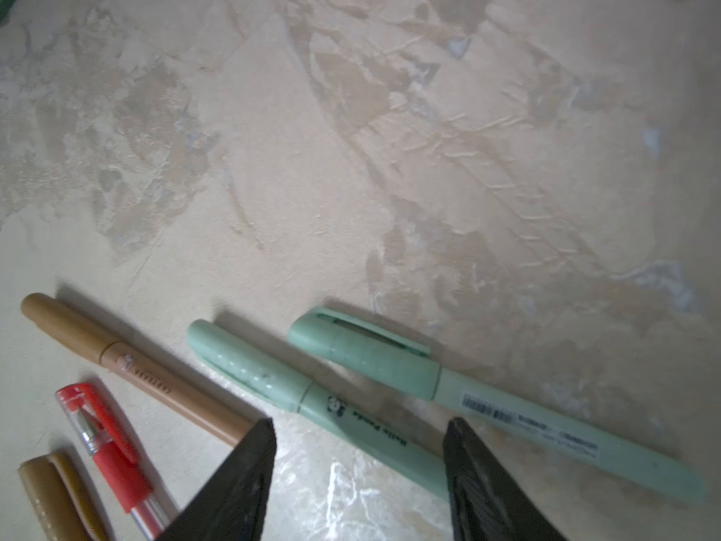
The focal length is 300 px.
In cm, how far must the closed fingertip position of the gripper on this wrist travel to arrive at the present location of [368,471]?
3.6

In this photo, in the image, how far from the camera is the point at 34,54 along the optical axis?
18.0 centimetres

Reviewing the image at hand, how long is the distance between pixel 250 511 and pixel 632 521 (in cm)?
12.0

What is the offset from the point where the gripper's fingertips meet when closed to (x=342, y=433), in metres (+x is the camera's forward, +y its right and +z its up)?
(0.020, -0.006, -0.008)

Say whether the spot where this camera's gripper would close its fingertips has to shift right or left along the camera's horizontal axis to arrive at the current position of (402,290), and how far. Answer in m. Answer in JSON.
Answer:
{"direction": "right", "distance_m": 0.018}

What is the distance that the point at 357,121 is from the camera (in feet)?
0.426

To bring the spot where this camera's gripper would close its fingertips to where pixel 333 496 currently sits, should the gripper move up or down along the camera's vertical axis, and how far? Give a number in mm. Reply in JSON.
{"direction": "down", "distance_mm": 36}

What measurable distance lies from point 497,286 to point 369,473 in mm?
84

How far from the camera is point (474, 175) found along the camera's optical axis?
0.118 metres

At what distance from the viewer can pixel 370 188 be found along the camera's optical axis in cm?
12.7

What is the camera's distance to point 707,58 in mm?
102

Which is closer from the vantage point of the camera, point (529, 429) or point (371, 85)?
point (529, 429)

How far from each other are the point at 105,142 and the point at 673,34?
0.828 feet

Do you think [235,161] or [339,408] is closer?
[339,408]

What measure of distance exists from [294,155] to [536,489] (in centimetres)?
15.3

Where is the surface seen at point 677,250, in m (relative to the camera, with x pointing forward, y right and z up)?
(0.101, 0.106, 0.006)

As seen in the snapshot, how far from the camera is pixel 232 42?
5.79 inches

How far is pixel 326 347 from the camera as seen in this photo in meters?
0.117

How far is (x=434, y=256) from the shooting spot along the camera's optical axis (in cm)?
11.9

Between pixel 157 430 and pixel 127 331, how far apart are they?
0.156ft

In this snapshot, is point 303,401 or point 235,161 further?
point 235,161

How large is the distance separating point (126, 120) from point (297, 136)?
0.100m

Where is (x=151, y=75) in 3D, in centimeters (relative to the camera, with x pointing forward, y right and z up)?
(15.8, -10.9, 9.5)

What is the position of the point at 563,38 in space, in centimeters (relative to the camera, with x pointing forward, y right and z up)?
(11.3, 7.6, 8.1)

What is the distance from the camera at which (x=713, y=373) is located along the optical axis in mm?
97
